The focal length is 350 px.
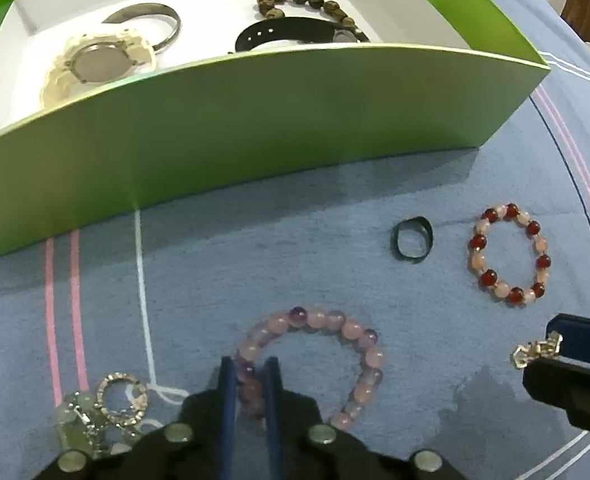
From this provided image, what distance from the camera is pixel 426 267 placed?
0.151 metres

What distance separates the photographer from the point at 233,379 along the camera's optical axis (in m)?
0.107

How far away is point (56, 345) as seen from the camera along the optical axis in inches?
4.57

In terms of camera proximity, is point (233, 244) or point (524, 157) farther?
point (524, 157)

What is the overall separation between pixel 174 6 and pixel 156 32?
0.034m

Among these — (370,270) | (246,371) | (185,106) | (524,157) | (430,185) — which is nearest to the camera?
(185,106)

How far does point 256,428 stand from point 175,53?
0.665 feet

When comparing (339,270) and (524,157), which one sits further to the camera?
(524,157)

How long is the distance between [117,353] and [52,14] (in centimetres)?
26.2

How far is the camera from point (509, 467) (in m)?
0.122

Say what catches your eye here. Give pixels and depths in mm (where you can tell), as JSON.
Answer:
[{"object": "white watch", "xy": [98, 64], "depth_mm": 143}, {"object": "red-and-pink bracelet", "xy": [510, 254]}, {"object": "metal bangle", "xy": [157, 22]}, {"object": "black watch", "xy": [286, 33], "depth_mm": 177}, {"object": "pink bead bracelet", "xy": [337, 327]}, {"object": "blue bedsheet", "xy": [303, 238], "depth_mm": 147}]

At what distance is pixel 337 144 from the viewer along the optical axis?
144 mm

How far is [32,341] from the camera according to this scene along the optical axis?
0.375 ft

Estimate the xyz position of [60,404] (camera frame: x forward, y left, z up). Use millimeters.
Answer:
(108, 97, -67)

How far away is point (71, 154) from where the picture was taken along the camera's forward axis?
91 millimetres

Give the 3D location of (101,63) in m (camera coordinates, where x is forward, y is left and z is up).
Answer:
(0.143, 0.096, 0.097)

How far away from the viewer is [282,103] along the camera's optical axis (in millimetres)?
109

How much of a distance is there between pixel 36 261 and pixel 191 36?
160 millimetres
